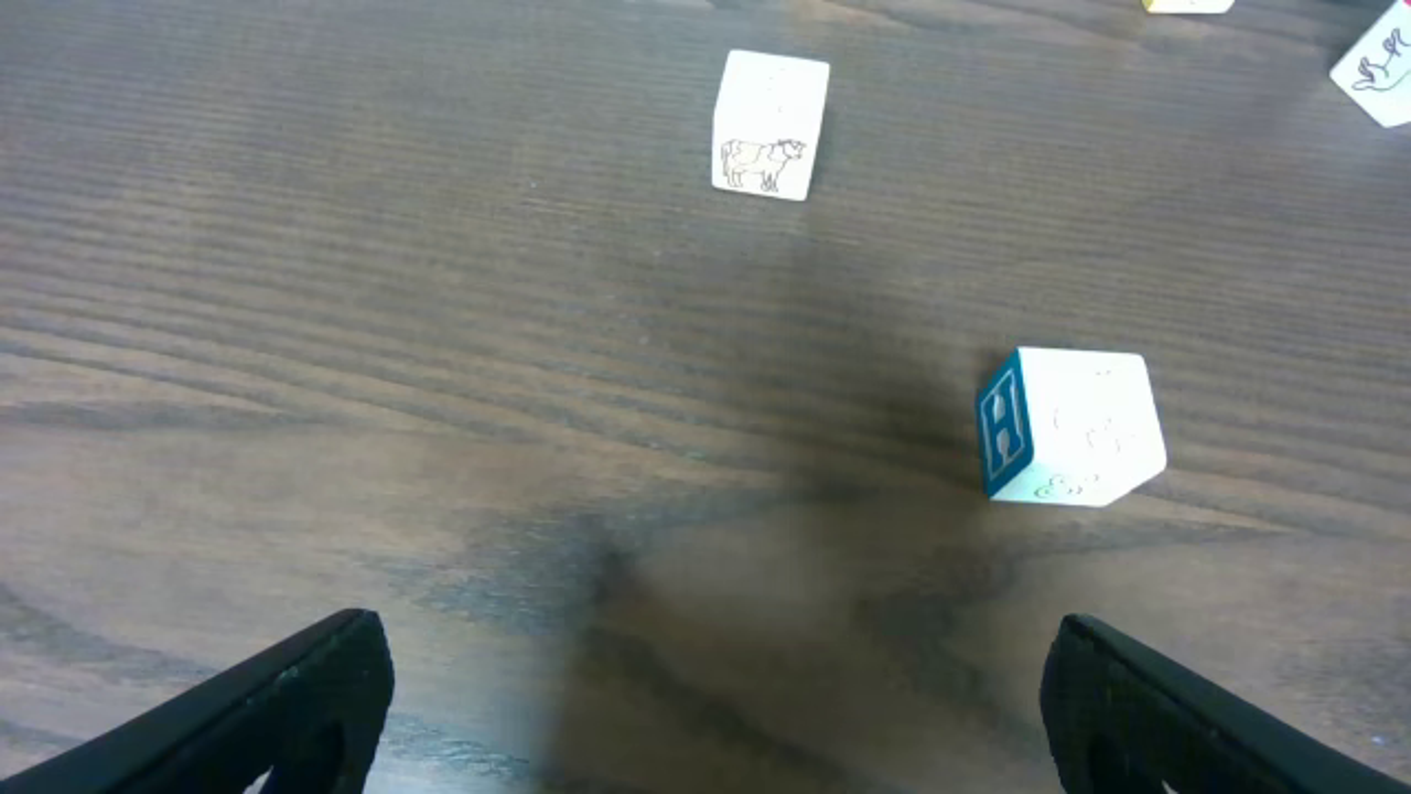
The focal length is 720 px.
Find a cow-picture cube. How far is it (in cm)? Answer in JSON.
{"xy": [770, 126], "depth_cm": 20.4}
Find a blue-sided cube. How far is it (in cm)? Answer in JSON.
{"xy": [1068, 426], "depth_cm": 16.4}
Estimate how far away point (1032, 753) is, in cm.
16.5
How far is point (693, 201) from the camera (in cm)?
22.7
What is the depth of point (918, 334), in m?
0.21
